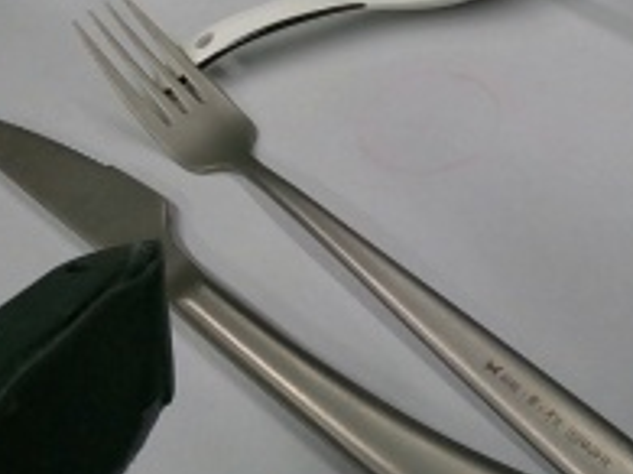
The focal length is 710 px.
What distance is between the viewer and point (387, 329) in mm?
152

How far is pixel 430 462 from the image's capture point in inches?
5.16

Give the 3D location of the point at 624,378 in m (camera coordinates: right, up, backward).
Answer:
(0.059, -0.027, -0.130)

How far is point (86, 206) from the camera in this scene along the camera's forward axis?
0.20 m

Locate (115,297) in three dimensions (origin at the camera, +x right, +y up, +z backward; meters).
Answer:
(-0.020, -0.006, -0.076)

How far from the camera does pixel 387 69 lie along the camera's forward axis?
0.667 feet

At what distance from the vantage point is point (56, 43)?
25.8 cm

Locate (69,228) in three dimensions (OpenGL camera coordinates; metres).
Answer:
(-0.063, 0.002, -0.199)

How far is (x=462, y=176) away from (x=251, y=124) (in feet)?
0.21

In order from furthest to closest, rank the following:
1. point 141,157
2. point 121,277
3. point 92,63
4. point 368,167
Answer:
point 92,63
point 141,157
point 368,167
point 121,277

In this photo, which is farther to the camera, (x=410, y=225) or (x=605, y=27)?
(x=605, y=27)

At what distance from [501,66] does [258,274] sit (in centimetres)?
8.8

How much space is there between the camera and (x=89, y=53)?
0.25 metres

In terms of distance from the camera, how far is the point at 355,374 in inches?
5.83

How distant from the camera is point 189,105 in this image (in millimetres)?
212

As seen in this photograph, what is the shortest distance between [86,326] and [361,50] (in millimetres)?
159

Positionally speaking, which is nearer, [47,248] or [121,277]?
[121,277]

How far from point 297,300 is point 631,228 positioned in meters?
0.08

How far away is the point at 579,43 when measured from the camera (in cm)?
18.8

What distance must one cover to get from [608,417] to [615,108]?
83 mm

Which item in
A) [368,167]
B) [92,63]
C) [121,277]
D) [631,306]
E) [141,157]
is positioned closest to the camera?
[121,277]

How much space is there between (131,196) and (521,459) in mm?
121

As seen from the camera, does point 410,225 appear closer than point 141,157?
Yes
